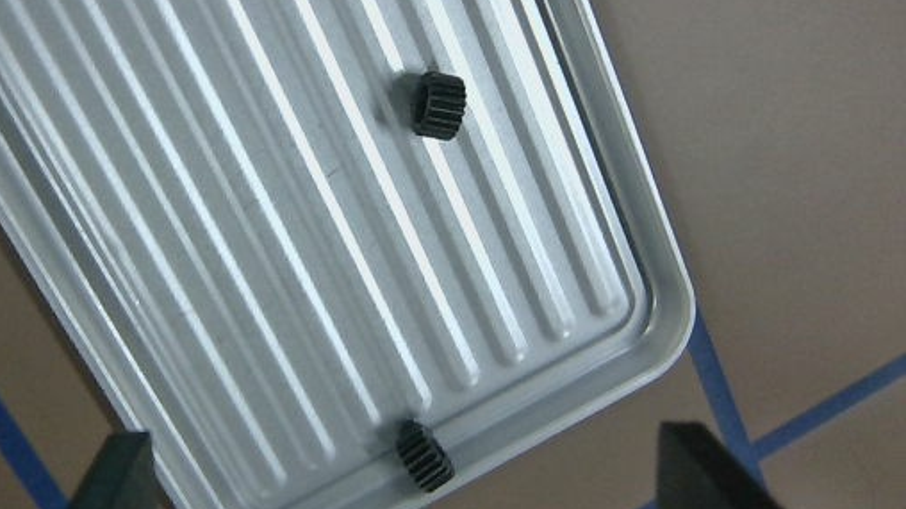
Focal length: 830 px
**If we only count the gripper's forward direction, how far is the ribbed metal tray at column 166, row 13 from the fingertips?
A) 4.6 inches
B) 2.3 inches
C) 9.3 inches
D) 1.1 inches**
A

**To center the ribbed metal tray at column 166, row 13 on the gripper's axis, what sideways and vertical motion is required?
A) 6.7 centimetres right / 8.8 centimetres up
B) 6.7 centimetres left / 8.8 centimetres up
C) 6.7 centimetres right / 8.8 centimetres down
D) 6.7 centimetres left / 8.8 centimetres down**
B

